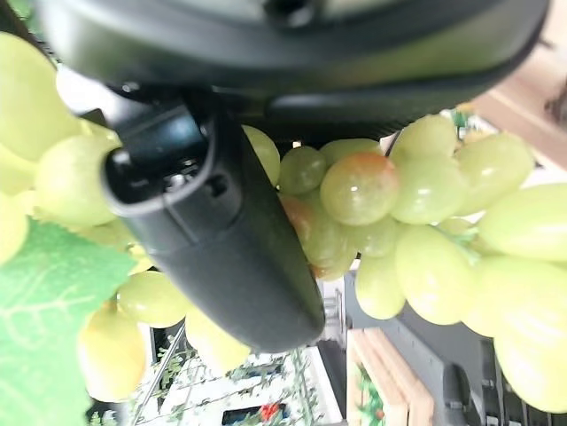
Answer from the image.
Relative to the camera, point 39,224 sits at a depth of 67 mm.
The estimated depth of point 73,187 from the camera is 65 mm.
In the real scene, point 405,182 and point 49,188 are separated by 100 mm, point to point.
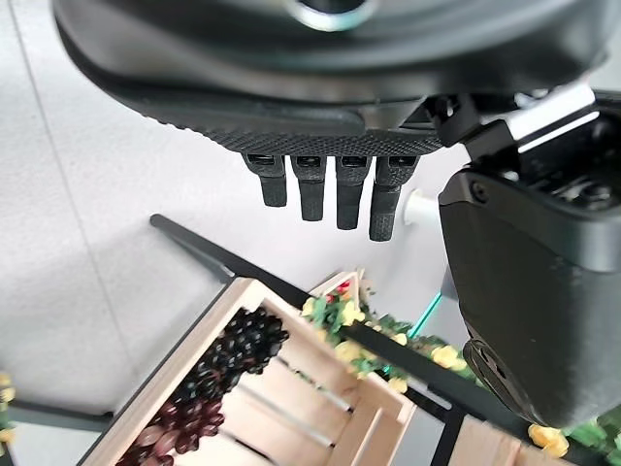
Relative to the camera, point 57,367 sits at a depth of 572 mm.
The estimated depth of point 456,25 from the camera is 41 mm.
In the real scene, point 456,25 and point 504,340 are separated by 68 mm, point to point.
